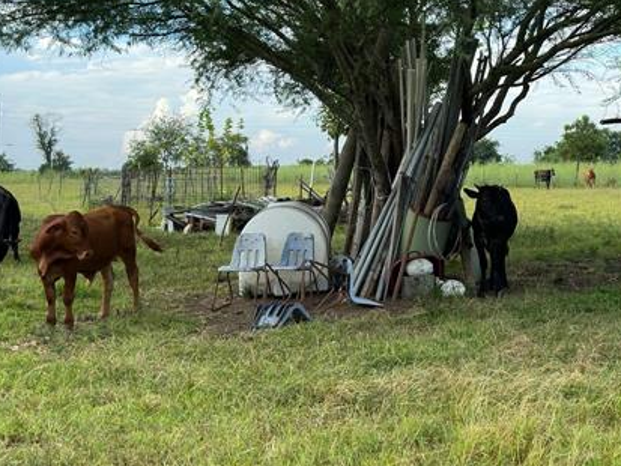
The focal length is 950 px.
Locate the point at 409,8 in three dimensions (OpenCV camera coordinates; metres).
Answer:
(1.20, -2.75, 11.45)

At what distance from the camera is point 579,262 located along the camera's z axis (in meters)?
15.9

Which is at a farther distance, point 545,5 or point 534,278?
point 534,278

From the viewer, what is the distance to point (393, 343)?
8.69 meters

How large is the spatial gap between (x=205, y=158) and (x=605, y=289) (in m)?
33.9

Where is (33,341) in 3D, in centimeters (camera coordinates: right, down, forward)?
(-257, 100, 981)

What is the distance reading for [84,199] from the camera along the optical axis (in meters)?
30.7

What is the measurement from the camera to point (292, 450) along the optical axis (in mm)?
5384

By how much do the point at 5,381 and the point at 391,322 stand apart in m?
3.95

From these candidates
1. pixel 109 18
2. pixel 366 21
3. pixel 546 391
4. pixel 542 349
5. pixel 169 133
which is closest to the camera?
pixel 546 391

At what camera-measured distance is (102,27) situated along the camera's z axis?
1529 cm

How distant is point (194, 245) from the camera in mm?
20149

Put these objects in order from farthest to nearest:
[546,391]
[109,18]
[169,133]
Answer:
1. [169,133]
2. [109,18]
3. [546,391]

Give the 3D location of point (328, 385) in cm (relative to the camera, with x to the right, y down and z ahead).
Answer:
(15, 109, 711)

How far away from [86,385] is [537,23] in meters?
7.97

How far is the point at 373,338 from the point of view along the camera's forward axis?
9.09 metres

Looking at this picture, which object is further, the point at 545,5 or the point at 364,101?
the point at 364,101

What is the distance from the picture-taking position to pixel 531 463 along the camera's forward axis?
4.87 metres

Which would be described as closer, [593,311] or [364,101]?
[593,311]

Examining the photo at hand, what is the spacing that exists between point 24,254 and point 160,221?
791 cm

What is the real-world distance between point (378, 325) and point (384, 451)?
15.8 ft

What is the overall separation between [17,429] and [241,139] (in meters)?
38.8

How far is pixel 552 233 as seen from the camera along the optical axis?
21455 mm
